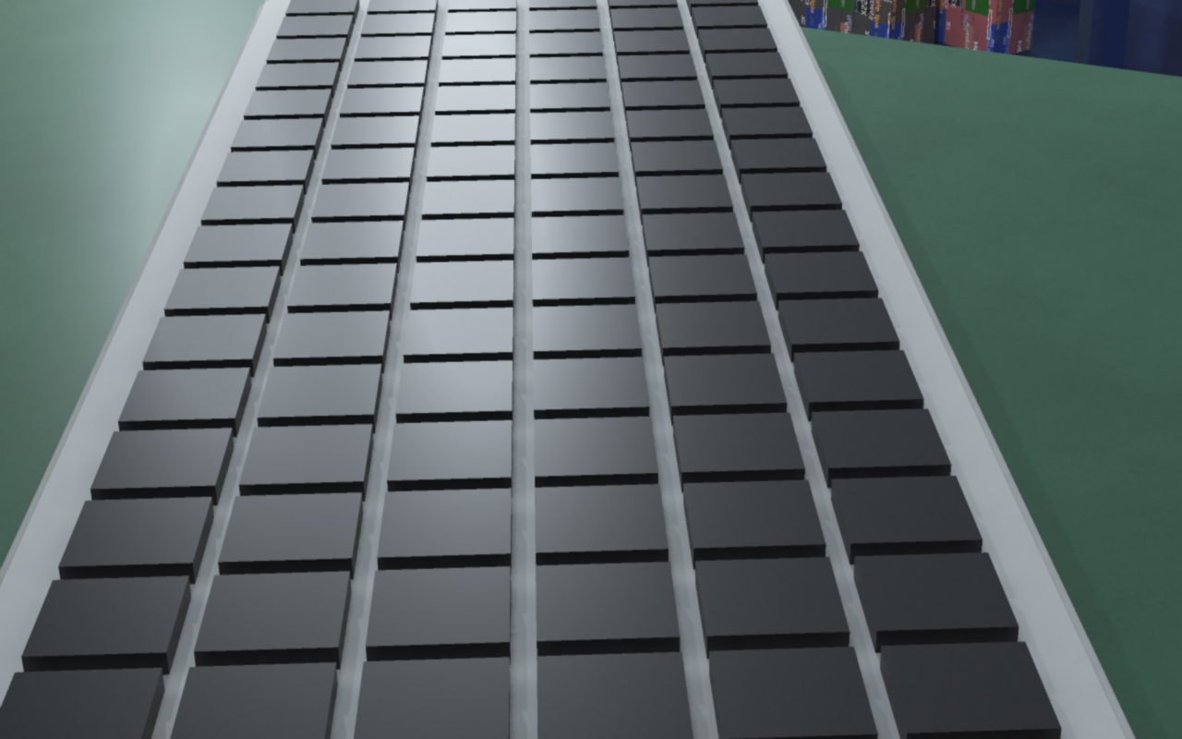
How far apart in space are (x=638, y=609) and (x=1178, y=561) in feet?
0.275

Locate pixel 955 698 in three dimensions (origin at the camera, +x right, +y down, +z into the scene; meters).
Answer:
(0.038, 0.035, 0.205)

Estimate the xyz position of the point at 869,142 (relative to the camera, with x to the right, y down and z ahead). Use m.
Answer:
(0.060, -0.049, 0.417)

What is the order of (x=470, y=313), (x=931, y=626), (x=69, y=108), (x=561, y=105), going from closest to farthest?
(x=931, y=626) < (x=470, y=313) < (x=561, y=105) < (x=69, y=108)

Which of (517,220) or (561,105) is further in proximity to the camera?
(561,105)

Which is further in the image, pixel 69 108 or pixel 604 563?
pixel 69 108

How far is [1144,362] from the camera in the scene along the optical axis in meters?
0.317

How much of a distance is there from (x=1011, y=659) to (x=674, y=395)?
74mm

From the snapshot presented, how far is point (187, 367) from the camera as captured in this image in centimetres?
28.4

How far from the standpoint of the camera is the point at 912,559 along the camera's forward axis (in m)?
0.230

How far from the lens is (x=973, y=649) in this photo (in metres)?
0.213

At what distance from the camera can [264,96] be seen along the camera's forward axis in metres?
0.397

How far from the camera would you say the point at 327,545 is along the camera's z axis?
0.235 metres

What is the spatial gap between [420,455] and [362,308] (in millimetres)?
52

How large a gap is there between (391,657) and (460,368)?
0.071 meters

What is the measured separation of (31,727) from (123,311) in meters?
0.117

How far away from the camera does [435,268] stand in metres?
0.313

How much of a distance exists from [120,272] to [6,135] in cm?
9.0

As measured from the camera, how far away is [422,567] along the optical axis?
0.234 m

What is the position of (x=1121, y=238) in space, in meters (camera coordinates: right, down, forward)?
(0.100, -0.025, 0.366)

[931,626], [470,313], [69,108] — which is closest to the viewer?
[931,626]

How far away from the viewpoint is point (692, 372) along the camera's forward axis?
27.7 centimetres

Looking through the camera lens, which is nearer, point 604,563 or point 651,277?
point 604,563
